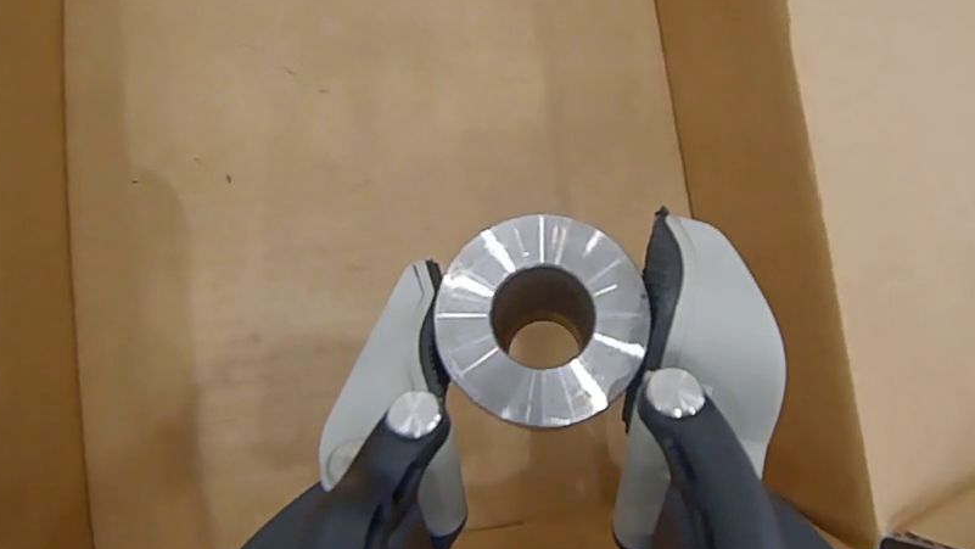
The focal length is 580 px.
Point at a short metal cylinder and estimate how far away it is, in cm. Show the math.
Location: (522, 273)
Opposite edges: (467, 244), (618, 396)
Span in the image = sqrt((618 - 467)**2 + (396 - 244)**2) = 214 px
Real span ~ 4.0 cm
Depth = focal length * real span / span in the image = 580 * 4.0 / 214 = 10.8 cm
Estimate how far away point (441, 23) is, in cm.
20.1
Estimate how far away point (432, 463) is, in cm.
8.7
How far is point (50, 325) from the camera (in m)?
0.165
